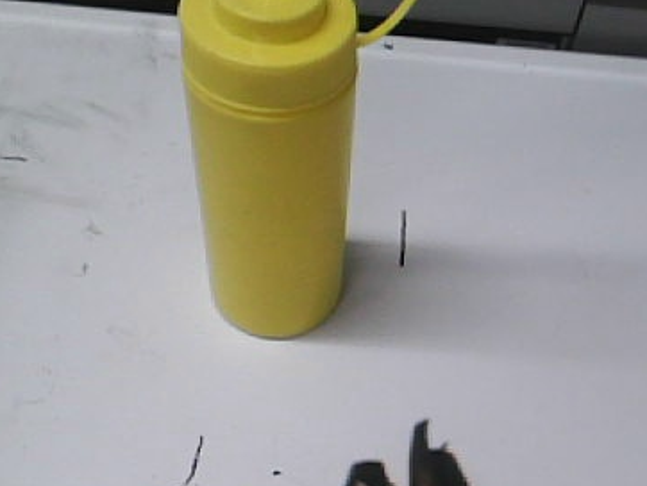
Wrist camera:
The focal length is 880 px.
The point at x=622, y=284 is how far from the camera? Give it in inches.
~17.2 inches
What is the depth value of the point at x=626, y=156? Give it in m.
~0.497 metres
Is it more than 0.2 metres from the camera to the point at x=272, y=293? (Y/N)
Y
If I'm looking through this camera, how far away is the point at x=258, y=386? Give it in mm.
~395 millimetres
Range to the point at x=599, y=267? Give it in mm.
~445 millimetres
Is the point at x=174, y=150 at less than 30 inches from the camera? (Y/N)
Y
